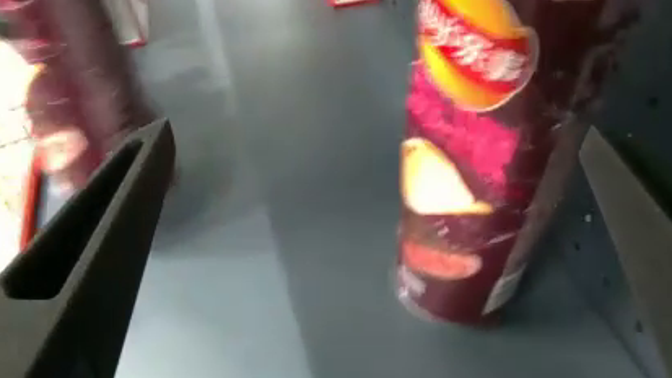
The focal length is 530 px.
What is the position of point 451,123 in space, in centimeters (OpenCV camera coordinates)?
(4.1, -2.4, 18.9)

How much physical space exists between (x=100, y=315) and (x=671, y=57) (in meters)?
0.214

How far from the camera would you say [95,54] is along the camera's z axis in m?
0.231

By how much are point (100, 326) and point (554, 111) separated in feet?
0.470

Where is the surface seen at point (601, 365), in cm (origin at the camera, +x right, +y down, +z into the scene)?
(13.2, 8.8, 26.7)

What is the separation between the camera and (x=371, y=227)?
1.064ft

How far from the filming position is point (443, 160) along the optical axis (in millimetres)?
204

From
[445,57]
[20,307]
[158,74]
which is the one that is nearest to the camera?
[20,307]

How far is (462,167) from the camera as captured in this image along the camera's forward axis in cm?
19.9

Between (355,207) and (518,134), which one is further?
(355,207)

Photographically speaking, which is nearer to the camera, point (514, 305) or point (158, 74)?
point (514, 305)

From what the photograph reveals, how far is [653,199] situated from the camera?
94 mm

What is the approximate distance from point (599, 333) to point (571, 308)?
0.057 feet

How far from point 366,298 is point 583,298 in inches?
4.61

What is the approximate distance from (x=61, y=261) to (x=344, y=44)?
1.248 ft

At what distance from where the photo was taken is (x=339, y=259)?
0.312 metres

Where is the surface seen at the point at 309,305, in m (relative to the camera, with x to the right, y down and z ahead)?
(-0.014, 0.063, 0.295)

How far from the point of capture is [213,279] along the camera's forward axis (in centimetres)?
30.5

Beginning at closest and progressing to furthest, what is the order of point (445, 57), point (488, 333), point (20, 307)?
point (20, 307) < point (445, 57) < point (488, 333)

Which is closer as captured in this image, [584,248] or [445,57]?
[445,57]

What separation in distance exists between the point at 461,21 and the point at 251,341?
0.197 metres

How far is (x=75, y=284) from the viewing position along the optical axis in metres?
0.080

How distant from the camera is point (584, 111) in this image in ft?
0.573
